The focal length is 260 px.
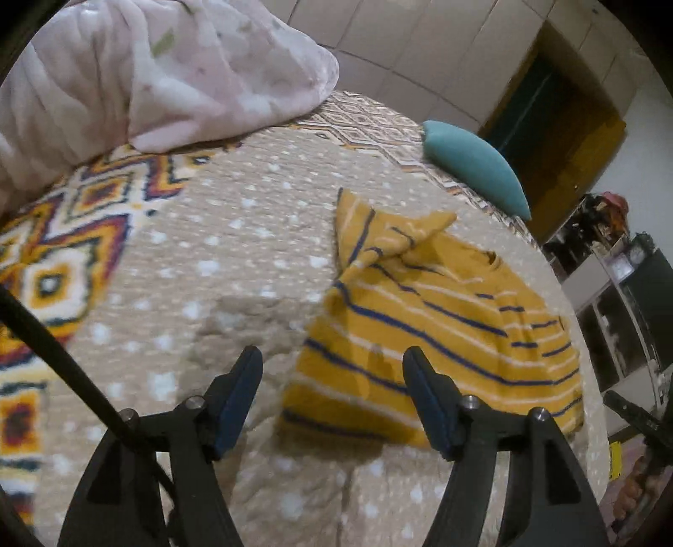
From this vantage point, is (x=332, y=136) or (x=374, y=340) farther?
(x=332, y=136)

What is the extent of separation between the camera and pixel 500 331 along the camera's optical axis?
203 millimetres

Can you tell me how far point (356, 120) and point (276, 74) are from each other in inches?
16.42

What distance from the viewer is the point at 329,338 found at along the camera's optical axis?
152 millimetres

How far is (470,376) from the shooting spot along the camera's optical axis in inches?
6.98

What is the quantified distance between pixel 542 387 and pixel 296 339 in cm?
24.1

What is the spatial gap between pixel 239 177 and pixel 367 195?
0.181 m

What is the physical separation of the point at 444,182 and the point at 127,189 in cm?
65.0

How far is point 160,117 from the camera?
0.221 meters

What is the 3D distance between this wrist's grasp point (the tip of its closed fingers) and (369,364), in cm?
3.7

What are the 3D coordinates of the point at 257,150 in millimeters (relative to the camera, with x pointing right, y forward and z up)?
(-109, 330, 192)

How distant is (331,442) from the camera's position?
141 millimetres

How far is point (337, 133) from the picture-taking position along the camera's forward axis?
526mm

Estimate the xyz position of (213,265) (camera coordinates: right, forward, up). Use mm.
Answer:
(-92, 186, 13)

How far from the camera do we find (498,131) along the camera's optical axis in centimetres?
219.8

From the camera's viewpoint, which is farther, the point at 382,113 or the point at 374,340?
the point at 382,113

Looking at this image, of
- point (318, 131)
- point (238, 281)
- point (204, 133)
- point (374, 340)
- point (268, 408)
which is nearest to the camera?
point (268, 408)

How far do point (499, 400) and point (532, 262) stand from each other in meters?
0.516

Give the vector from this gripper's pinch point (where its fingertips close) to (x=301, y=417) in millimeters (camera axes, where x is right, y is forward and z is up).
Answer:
(-18, 2, -41)

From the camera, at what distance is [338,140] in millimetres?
486

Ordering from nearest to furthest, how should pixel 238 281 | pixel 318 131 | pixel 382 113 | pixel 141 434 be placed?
1. pixel 141 434
2. pixel 238 281
3. pixel 318 131
4. pixel 382 113

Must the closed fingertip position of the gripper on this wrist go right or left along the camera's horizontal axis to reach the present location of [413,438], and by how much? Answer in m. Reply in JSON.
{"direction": "right", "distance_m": 0.053}

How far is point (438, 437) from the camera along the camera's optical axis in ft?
0.221

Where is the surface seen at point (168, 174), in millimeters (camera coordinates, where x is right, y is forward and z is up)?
(-192, 241, 127)

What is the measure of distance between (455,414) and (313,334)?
3.74 inches

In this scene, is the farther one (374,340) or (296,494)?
(374,340)

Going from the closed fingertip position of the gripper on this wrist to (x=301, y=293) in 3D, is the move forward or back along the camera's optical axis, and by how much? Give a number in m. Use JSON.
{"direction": "forward", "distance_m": 0.074}
